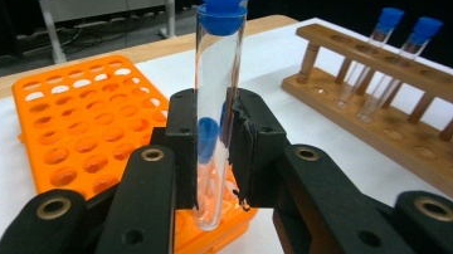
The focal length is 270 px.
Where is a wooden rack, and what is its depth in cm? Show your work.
Location: (418, 145)
Opposite edges: (359, 137), (407, 62)
Size in the image = √((407 - 359)² + (137 - 62)²) = 89 px
Real size ≈ 8.6 cm
Depth = focal length × real size / size in the image = 270 × 8.6 / 89 = 26.1 cm
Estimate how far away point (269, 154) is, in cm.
7.4
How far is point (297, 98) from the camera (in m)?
0.35
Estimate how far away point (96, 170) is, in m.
0.20
